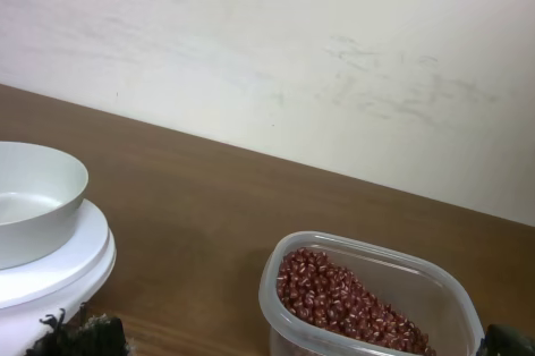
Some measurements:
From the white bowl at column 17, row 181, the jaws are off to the right as seen in the photo.
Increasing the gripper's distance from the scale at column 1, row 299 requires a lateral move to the right.
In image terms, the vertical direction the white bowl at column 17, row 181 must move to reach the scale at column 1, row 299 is down.
